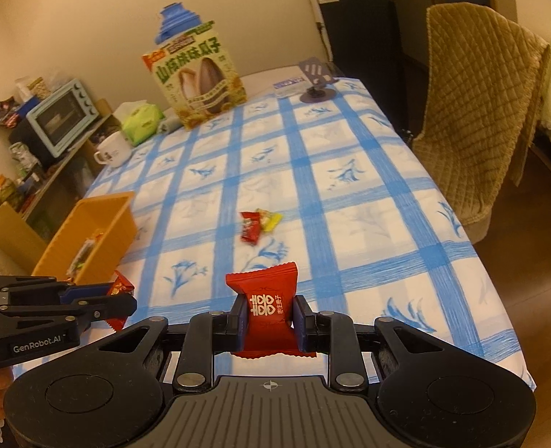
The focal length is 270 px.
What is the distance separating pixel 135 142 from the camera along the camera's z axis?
733 mm

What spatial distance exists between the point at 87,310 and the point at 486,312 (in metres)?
0.34

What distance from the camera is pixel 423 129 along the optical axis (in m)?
0.86

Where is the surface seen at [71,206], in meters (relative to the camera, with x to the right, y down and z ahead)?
(-1.189, -0.119, 1.255)

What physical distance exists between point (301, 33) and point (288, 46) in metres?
0.09

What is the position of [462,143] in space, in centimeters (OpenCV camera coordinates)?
(58.1, -25.8, 66.9)

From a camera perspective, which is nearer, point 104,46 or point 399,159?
point 399,159

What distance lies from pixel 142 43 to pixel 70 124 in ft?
1.85

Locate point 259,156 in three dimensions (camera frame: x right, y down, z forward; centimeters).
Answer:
(-2.7, -11.9, 46.5)

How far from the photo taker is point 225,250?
33.7 centimetres

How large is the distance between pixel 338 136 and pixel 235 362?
379 millimetres

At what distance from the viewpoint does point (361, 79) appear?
3.011 ft

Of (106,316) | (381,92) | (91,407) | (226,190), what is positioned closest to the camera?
(91,407)

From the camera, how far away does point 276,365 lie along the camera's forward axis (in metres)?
0.22

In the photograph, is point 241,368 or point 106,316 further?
point 241,368

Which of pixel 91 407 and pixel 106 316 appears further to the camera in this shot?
pixel 106 316

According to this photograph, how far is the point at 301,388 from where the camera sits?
0.175ft

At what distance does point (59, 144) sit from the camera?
3.186 feet

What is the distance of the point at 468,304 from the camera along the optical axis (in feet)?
0.66

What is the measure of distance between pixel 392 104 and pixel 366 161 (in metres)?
0.80

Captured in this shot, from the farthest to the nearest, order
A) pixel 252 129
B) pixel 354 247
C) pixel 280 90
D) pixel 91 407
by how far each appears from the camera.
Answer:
1. pixel 280 90
2. pixel 252 129
3. pixel 354 247
4. pixel 91 407

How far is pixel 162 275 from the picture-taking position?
341 mm

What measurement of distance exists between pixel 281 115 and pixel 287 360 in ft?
1.60
